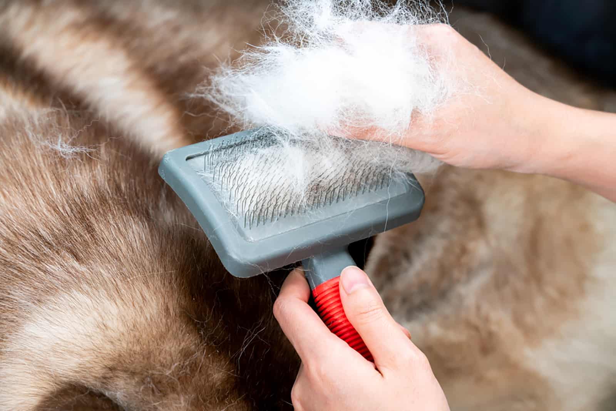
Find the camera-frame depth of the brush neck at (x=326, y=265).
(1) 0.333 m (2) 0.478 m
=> (1) 0.333 m
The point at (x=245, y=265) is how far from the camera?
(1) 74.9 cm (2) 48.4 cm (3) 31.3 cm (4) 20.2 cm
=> (3) 31.3 cm
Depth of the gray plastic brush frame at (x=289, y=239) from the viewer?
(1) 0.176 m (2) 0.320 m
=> (2) 0.320 m
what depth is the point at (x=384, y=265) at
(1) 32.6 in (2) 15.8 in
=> (2) 15.8 in
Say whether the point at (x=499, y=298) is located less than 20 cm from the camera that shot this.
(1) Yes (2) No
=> (2) No
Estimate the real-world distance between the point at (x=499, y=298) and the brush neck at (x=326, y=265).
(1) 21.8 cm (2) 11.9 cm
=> (2) 11.9 cm
